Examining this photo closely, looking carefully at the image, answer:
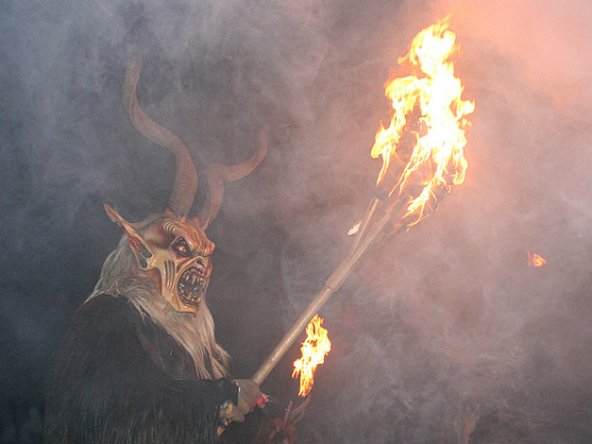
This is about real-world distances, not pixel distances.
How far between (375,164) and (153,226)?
1.43 m

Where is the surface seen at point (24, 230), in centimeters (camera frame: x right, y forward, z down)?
(-109, 206, 3)

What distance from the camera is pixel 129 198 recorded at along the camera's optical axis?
2.35 metres

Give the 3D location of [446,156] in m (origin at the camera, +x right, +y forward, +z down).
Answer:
(0.82, 2.69, -0.36)

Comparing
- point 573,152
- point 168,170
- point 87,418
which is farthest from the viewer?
point 573,152

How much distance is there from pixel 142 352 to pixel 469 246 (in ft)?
6.98

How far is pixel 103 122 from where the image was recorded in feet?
7.74

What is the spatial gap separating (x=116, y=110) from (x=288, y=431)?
5.92ft

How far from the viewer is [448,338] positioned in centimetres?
302

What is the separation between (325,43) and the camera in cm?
289

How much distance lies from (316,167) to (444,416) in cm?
167

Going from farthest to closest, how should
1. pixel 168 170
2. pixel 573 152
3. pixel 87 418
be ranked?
pixel 573 152 → pixel 168 170 → pixel 87 418

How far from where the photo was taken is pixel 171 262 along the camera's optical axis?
7.72 feet

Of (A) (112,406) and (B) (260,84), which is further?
(B) (260,84)

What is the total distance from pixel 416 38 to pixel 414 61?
0.42 feet

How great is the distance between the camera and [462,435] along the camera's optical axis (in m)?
2.79

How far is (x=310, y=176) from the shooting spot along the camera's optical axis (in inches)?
121

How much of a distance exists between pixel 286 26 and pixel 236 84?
0.43m

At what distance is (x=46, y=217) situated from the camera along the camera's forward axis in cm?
215

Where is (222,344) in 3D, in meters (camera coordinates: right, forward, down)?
(-0.36, 2.45, 0.60)

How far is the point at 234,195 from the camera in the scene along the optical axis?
2.68m

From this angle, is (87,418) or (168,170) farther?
(168,170)

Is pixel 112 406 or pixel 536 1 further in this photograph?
pixel 536 1
